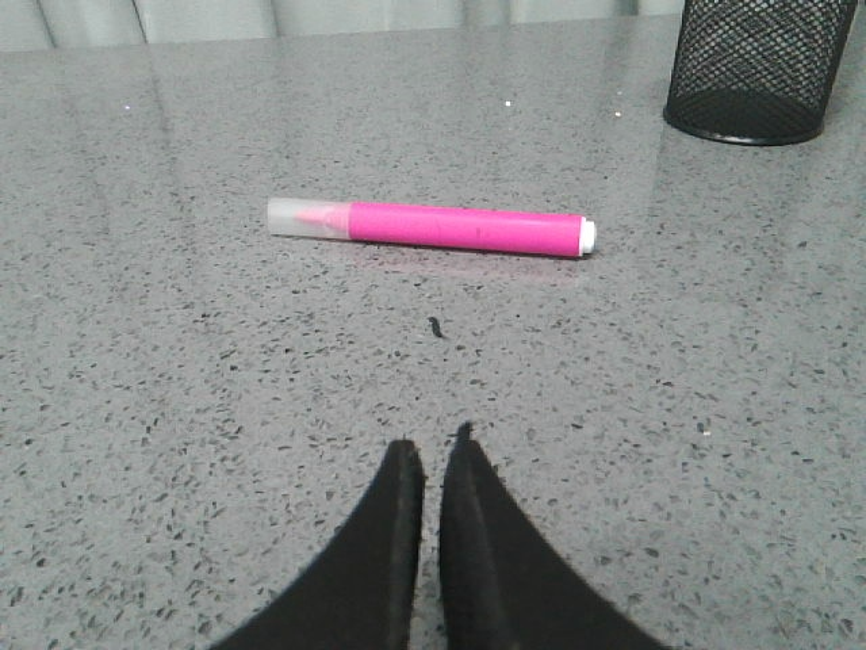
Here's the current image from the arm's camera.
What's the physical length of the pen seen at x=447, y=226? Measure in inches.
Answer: ~5.3 inches
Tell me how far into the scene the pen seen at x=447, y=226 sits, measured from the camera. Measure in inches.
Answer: ~10.2 inches
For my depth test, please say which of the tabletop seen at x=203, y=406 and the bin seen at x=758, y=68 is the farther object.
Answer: The bin
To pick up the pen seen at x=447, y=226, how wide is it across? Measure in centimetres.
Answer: ~1.6 centimetres
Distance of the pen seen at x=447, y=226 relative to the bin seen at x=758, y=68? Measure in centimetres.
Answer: ~19.4 centimetres
